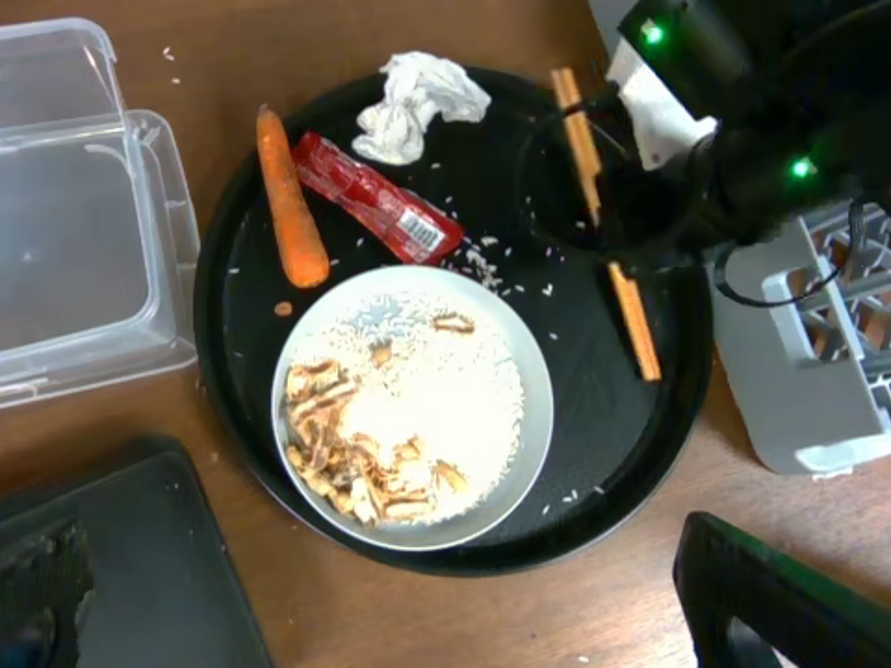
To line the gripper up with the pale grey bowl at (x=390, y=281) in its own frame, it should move 1 mm right and 77 mm down.
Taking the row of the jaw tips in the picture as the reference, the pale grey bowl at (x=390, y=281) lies above it.
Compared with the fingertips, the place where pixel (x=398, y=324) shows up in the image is higher.
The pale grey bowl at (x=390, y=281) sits 329 mm from the gripper's fingertips.
